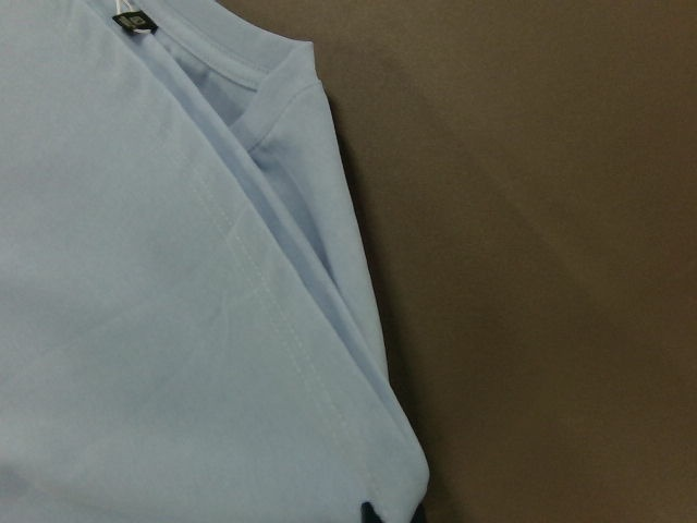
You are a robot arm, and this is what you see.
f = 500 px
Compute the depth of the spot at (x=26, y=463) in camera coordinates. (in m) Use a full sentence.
Along the camera's viewing axis, the spot at (x=26, y=463) is 0.231 m out.
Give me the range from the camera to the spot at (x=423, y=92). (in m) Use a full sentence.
Along the camera's viewing axis, the spot at (x=423, y=92) is 0.212 m out.
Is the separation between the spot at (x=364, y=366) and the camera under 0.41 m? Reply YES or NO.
YES
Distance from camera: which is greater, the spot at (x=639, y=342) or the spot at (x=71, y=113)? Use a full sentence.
Comparing how far the spot at (x=639, y=342) and the spot at (x=71, y=113) are from the camera, the farther is the spot at (x=71, y=113).
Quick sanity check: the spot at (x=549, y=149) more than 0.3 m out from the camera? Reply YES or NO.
NO
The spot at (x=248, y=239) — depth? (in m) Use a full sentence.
From the lens, the spot at (x=248, y=239) is about 0.222 m away.
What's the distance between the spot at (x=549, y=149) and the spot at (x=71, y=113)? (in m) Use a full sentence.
Going straight from the spot at (x=549, y=149) to the spot at (x=71, y=113) covers 0.234 m.
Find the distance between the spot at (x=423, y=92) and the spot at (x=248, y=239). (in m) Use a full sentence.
The spot at (x=423, y=92) and the spot at (x=248, y=239) sit about 0.098 m from each other.
